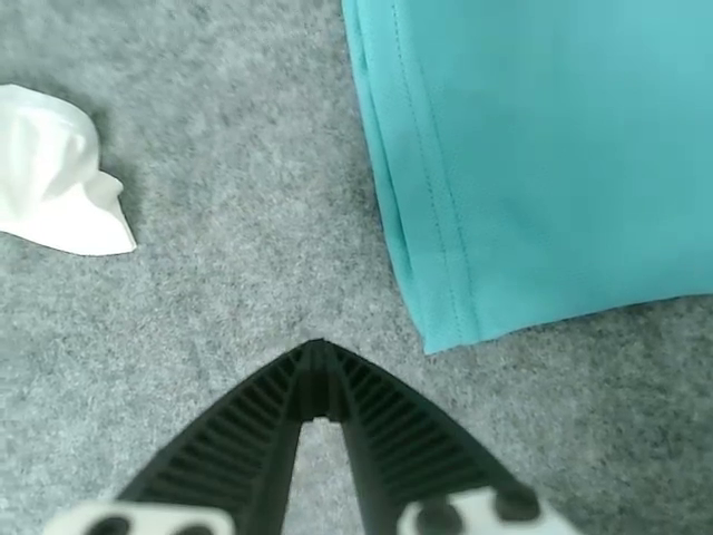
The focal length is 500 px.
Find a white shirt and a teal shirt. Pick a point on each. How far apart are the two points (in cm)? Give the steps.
White shirt: at (56, 180), depth: about 16.8 cm
Teal shirt: at (536, 167), depth: about 17.0 cm
Difference in the image plane: about 16.1 cm
Depth difference = 17.0 - 16.8 = 0.2 cm
Total distance = sqrt(difference in the image plane^2 + depth difference^2) = sqrt(16.1^2 + 0.2^2) = 16.1 cm
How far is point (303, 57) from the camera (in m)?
0.180
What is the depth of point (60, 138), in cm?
17.0
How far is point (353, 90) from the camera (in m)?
0.179
